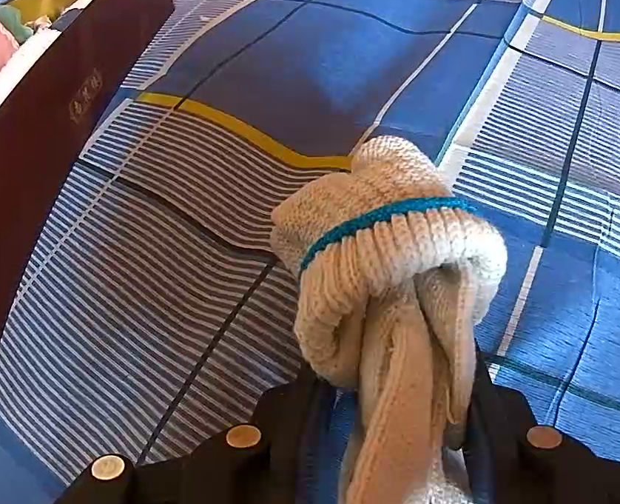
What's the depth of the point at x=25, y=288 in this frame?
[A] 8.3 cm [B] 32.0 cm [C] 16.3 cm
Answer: C
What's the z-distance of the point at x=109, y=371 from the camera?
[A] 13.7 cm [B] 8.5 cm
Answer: A
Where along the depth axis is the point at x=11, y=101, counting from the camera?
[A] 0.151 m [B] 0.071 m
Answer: A
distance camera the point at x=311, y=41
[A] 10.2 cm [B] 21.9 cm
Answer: B
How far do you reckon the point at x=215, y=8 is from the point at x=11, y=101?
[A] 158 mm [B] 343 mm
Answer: A
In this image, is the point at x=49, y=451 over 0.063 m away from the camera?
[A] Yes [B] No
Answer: A
